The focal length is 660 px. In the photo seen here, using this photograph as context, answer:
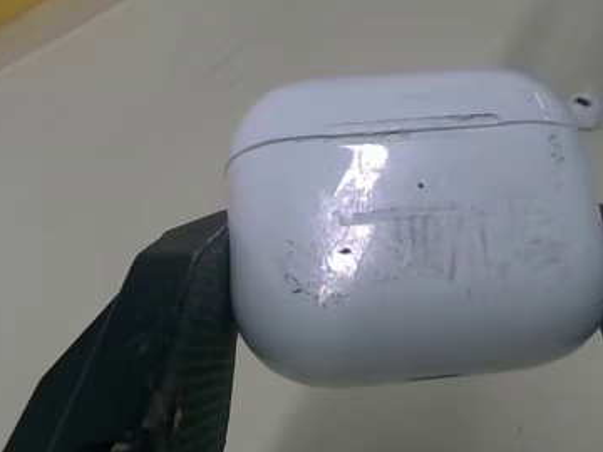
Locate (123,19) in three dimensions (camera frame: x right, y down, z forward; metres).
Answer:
(-0.125, -0.146, 0.467)

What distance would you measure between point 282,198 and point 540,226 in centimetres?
3.4

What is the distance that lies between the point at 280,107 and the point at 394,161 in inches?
0.76

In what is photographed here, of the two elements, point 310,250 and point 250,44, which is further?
point 250,44

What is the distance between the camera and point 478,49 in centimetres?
32.5

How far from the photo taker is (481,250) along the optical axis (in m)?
0.081

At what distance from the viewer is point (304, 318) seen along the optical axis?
8.2 cm

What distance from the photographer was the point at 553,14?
33.9cm

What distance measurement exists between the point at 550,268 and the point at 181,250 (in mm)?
46

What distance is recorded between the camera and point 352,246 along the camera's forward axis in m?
0.083

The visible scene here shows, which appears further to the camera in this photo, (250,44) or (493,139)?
(250,44)

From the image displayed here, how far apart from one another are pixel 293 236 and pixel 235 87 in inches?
10.90

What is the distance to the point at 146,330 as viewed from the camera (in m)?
0.070

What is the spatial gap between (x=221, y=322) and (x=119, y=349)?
20mm

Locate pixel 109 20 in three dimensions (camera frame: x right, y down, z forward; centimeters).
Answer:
(-13.5, -14.6, 46.9)

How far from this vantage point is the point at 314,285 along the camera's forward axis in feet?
0.269

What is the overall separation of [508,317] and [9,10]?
19.59 inches

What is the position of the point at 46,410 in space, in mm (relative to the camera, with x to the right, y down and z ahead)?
(-24, 17, 66)

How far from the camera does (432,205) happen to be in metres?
0.084

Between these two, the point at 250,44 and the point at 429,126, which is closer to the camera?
the point at 429,126

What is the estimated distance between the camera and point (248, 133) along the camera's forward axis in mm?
96
